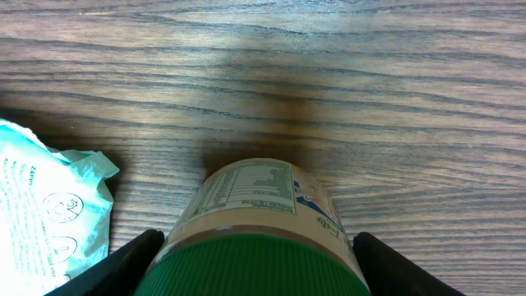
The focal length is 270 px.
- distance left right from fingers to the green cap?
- left: 5 millimeters
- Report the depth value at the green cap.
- 58 millimeters
